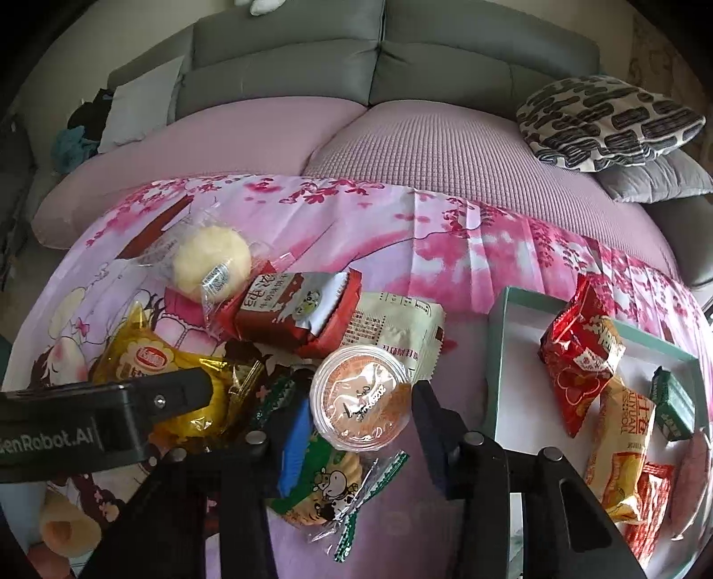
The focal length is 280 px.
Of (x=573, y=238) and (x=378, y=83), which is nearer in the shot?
(x=573, y=238)

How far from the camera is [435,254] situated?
0.672 ft

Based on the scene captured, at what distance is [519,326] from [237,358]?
18.5 centimetres

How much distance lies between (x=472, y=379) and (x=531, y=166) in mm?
363

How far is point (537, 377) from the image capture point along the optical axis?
0.144 metres

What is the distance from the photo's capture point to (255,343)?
161mm

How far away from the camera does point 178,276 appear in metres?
0.148

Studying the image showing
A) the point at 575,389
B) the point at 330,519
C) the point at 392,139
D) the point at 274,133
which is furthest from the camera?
the point at 274,133

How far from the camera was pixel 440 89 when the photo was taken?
0.553 m

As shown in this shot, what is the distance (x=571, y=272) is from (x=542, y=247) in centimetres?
3.8

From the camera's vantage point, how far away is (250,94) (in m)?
0.610

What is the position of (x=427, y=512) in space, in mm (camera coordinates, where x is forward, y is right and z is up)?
(107, 32, -98)

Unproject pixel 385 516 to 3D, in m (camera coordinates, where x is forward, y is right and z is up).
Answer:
(0.107, 0.012, -0.098)

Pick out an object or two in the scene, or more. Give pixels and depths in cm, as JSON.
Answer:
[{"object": "round jelly cup", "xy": [361, 401], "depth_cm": 11.3}, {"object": "teal tray", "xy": [495, 356], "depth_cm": 13.3}, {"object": "red bag", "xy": [579, 352], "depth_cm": 10.6}, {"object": "green cracker bag", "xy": [321, 477], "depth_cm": 10.3}, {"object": "pink cartoon cloth", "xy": [392, 232], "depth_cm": 21.8}]

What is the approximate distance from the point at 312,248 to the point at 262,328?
0.090m

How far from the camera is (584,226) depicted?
0.257 meters

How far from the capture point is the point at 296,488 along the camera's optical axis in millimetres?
100

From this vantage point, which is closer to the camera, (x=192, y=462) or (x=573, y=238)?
(x=192, y=462)
